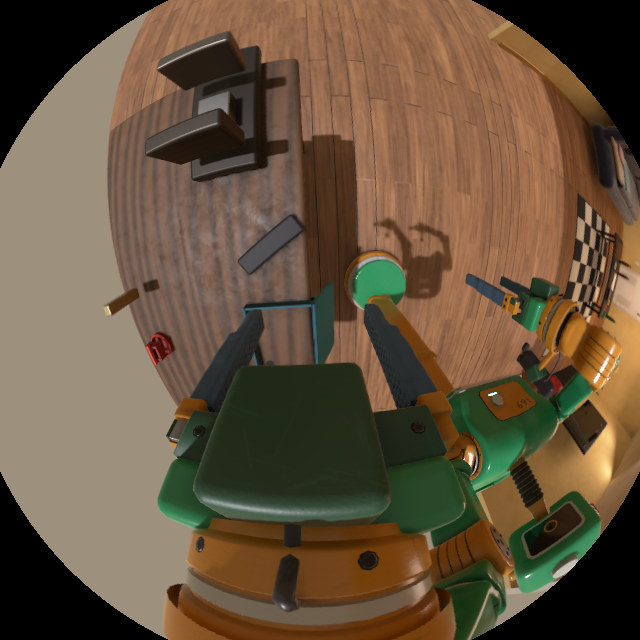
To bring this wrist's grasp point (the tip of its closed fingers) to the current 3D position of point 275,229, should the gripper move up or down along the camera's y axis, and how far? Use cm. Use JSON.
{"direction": "up", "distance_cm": 21.6}

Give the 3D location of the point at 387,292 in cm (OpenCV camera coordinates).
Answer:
(42.5, -17.3, 129.0)

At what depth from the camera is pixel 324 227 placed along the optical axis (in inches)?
50.81

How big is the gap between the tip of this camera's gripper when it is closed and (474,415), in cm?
35.6

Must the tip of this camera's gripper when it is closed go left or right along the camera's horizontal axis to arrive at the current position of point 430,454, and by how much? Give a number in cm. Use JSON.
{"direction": "right", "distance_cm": 3.5}

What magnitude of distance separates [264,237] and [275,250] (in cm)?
4.3

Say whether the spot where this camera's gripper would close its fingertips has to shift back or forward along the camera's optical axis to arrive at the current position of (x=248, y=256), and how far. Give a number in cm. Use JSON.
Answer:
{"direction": "forward", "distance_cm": 33.6}

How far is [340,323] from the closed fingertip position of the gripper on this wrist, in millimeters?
1454

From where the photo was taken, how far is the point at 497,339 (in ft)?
5.708

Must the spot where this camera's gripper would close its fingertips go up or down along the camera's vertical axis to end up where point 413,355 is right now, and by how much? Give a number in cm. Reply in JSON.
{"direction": "down", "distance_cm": 2.1}

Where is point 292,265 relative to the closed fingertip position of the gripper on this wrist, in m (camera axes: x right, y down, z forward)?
(-0.066, -0.138, 0.371)

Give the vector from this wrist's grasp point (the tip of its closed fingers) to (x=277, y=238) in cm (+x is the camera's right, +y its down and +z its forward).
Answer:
(-9.8, -19.5, 31.8)

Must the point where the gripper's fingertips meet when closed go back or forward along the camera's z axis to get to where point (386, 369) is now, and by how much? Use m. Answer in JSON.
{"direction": "back", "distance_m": 0.058}

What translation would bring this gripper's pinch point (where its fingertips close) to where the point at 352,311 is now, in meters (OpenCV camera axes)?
(0.246, -0.060, 1.400)

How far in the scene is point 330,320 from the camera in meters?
0.747

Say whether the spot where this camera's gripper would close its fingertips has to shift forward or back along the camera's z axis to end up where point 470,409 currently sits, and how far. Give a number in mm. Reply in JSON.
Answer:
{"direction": "forward", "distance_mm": 134}

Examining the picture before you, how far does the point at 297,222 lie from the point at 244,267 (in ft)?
0.583

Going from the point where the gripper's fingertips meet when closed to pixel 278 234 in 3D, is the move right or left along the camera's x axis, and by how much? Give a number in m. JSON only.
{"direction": "left", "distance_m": 0.095}

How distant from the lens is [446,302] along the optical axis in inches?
60.70

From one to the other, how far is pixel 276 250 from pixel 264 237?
45mm
